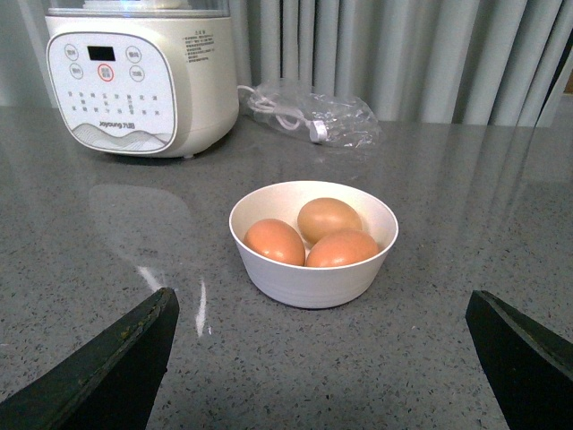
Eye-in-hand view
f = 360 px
Along the camera's viewing axis, the spot at pixel (495, 210) is 362mm out.
Straight-line distance, the spot at pixel (371, 240) to the spot at pixel (441, 222): 134mm.
Comparing the spot at pixel (441, 222) with the spot at pixel (458, 47), the object at greater depth is the spot at pixel (458, 47).
Looking through the camera, the spot at pixel (371, 240) is about 240mm away.
